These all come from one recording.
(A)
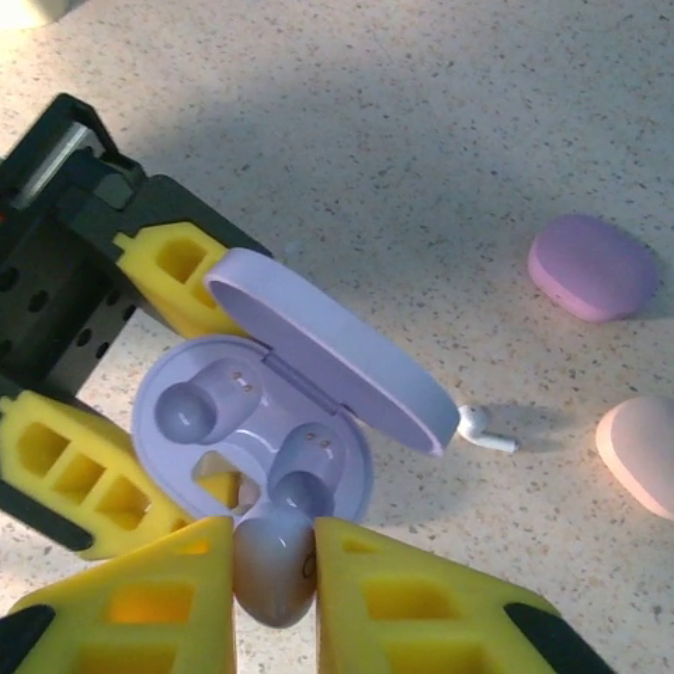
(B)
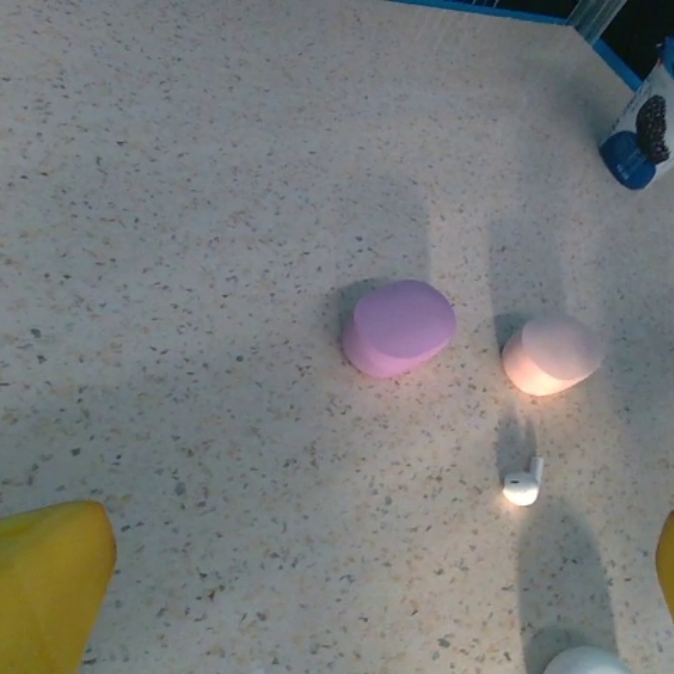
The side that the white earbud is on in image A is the right.
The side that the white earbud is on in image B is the right.
